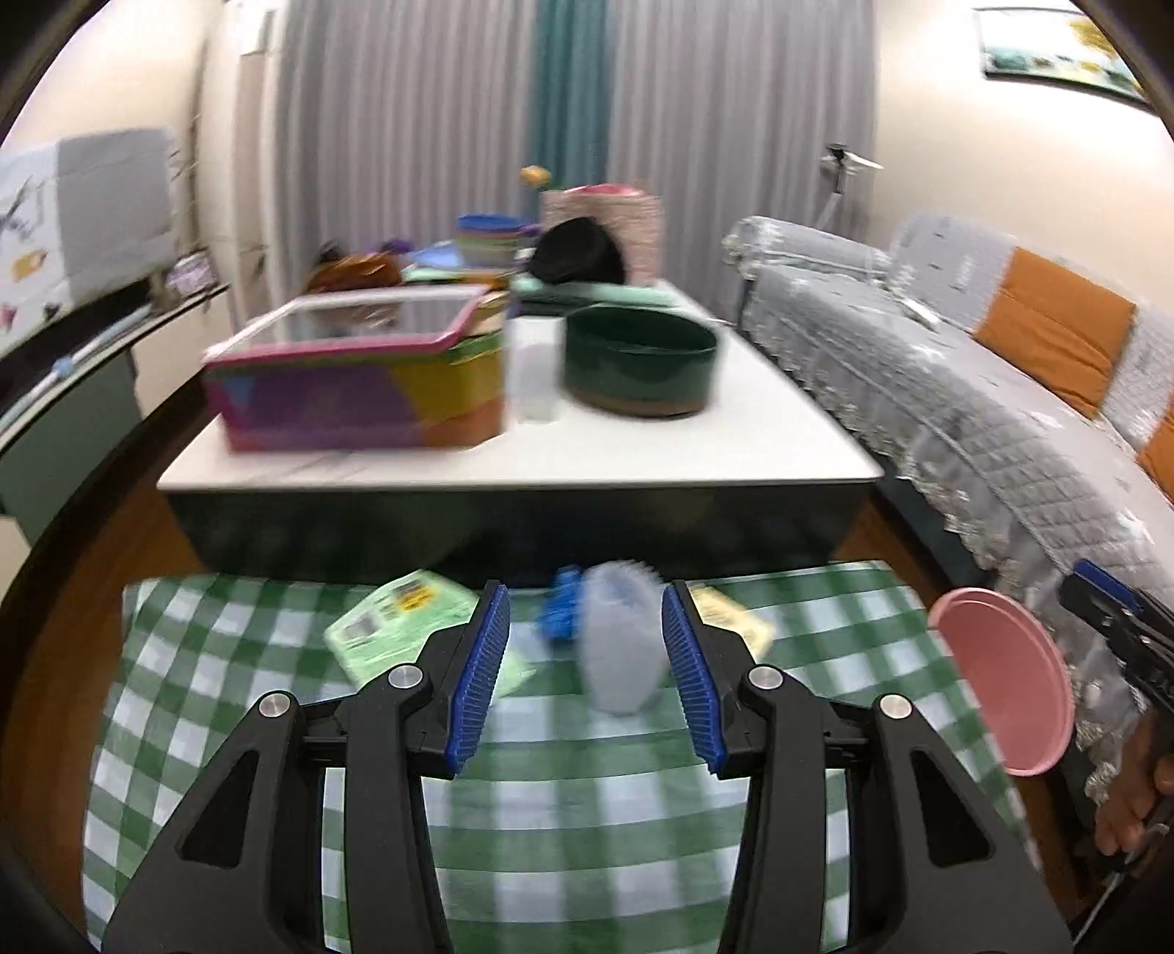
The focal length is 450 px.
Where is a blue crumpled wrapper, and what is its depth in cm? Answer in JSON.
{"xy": [559, 616], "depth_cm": 28.9}
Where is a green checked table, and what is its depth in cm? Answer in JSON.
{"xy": [513, 821], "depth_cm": 19.3}
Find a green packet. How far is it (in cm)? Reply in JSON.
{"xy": [408, 624], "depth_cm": 26.8}
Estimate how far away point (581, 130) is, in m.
1.513
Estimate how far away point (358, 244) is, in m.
1.722
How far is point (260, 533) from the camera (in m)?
0.280
